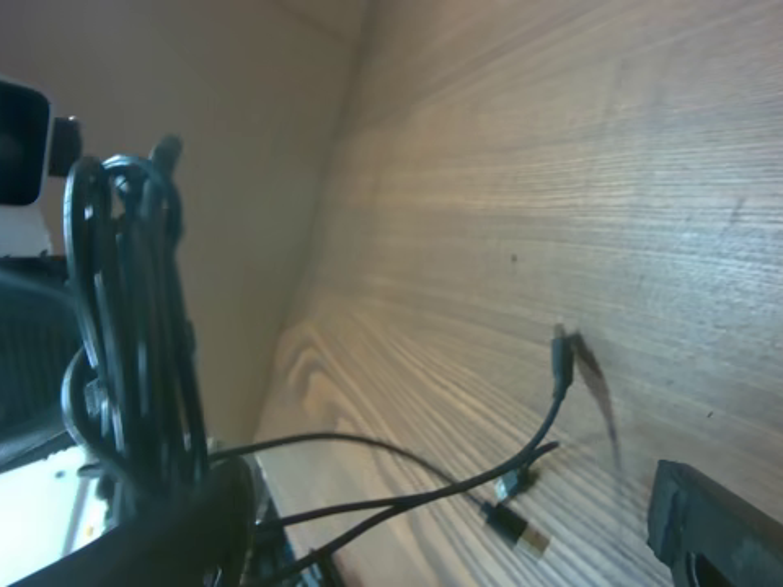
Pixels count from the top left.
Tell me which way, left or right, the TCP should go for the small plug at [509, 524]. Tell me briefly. From what I can see, right.
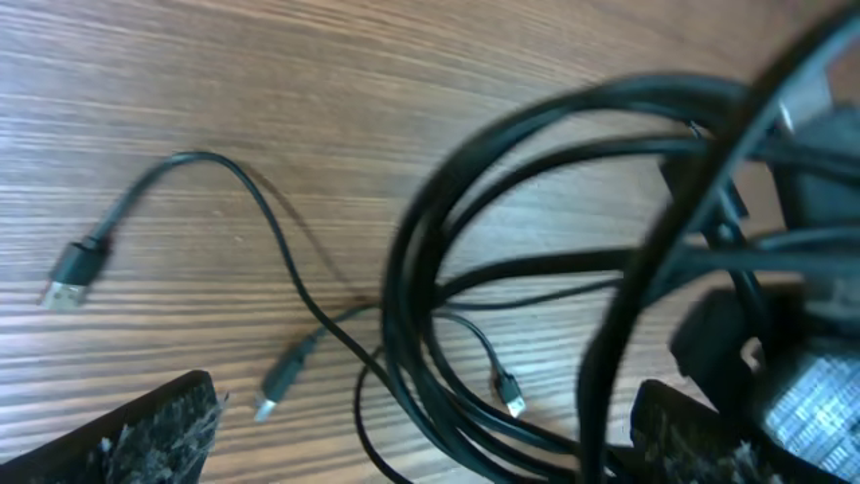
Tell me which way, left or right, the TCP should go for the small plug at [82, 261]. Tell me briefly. From what I can see, left.
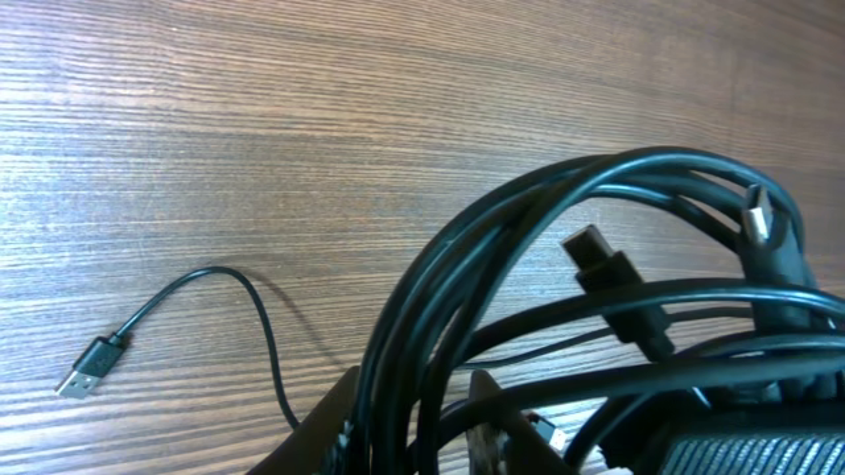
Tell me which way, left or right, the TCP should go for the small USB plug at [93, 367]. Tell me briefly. From what I can see, left.
